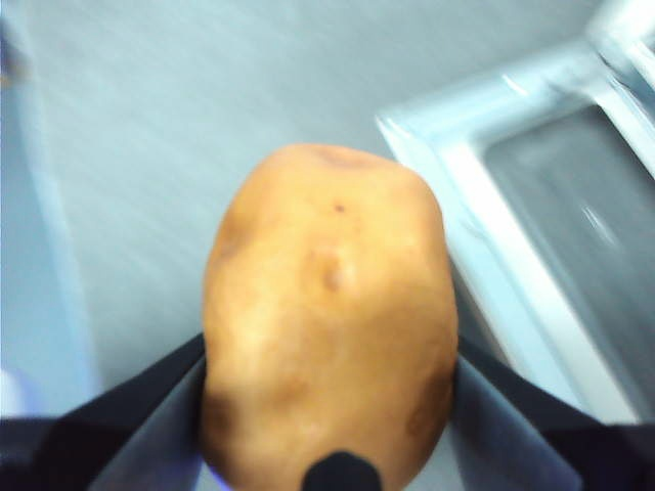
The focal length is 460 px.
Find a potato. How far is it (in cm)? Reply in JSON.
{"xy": [331, 314], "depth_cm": 8.3}
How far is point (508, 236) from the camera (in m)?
0.245
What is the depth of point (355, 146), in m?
0.303
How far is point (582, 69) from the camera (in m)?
0.316
